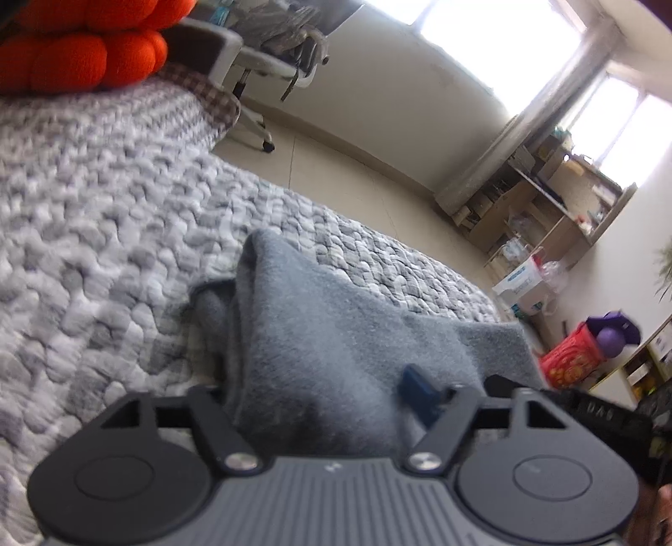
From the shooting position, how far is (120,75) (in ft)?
1.031

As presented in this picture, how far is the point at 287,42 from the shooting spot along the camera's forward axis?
1.091 m

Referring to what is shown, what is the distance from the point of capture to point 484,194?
2192 millimetres

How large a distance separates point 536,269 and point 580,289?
41.5 cm

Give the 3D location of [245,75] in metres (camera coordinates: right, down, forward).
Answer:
(-0.437, -1.100, 1.244)

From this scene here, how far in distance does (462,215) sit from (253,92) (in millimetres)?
1799

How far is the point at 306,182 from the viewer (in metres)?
1.453

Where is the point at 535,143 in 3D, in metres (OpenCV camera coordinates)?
(1.692, -1.275, 1.993)

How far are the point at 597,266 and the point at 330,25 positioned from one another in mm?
2078

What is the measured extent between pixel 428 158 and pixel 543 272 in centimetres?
126.3

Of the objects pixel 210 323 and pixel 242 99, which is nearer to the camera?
pixel 210 323

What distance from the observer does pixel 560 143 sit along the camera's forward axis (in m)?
1.890

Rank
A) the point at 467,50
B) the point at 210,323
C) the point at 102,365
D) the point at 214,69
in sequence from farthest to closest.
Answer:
the point at 467,50 > the point at 214,69 > the point at 210,323 > the point at 102,365

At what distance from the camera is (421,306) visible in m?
0.303

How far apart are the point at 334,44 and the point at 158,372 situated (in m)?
2.279

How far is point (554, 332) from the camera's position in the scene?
162.1 cm

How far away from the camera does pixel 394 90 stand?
1.862 meters

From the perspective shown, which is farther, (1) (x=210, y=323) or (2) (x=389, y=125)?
(2) (x=389, y=125)

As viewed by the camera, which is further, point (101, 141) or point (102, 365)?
point (101, 141)

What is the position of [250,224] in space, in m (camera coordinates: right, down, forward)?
(-0.069, -0.060, 0.252)

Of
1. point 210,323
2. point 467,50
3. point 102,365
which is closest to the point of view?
point 102,365

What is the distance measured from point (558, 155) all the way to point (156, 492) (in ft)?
9.721

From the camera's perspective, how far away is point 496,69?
1.706 metres
